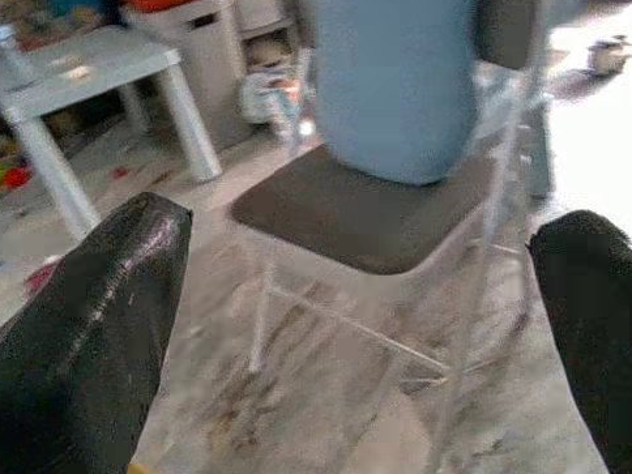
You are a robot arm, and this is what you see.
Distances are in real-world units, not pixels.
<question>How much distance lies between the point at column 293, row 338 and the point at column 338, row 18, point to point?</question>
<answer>I'd say 667 millimetres.</answer>
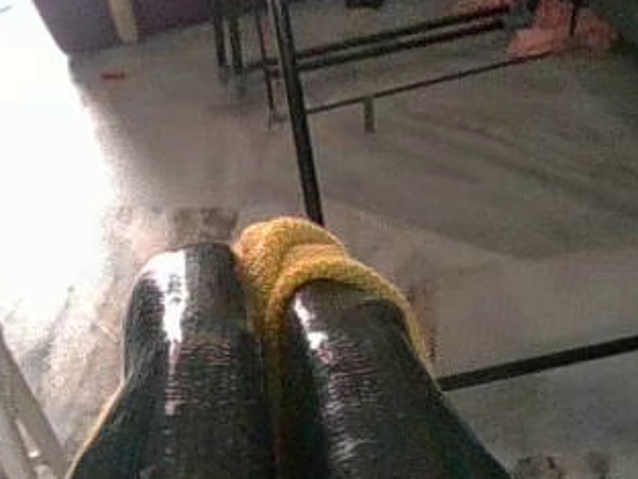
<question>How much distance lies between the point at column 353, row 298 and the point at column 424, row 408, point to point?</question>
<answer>I'd say 17 millimetres.</answer>
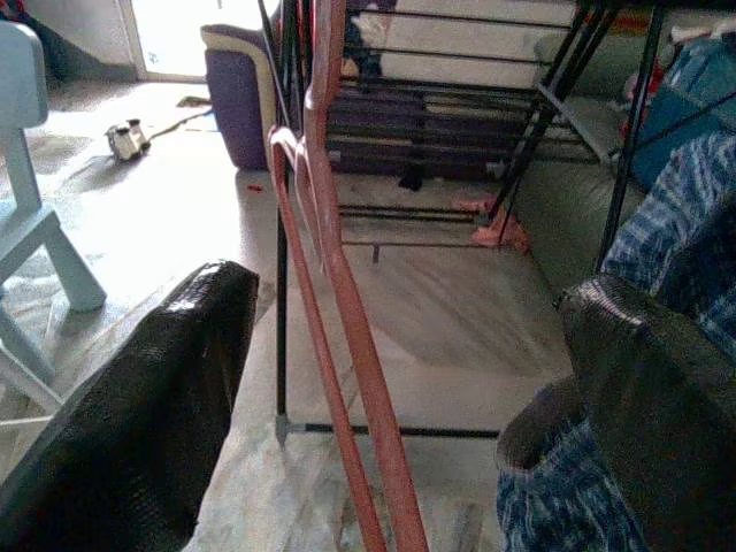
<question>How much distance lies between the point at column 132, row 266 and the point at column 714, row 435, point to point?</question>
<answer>I'd say 1389 millimetres.</answer>
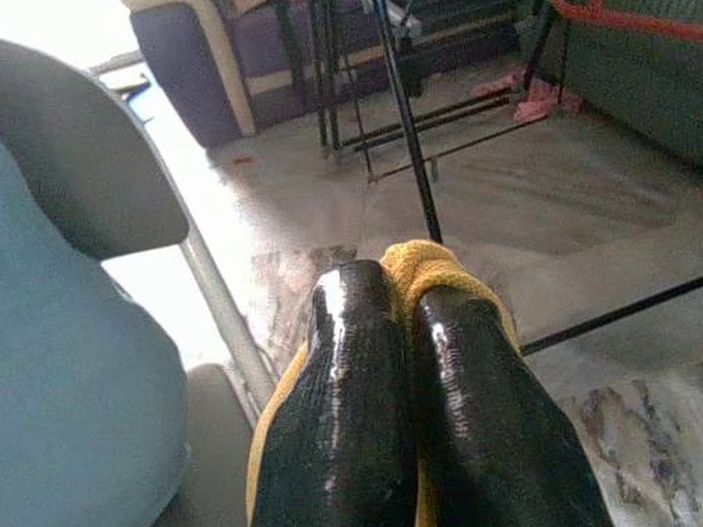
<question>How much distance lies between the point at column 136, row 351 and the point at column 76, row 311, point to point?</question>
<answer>I'd say 50 millimetres.</answer>
